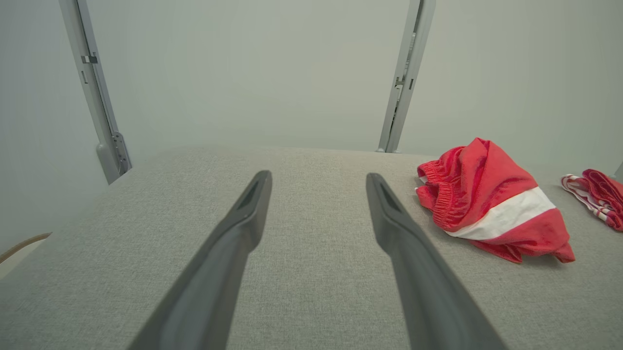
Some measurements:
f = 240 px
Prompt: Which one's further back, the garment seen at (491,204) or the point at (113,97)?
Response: The point at (113,97).

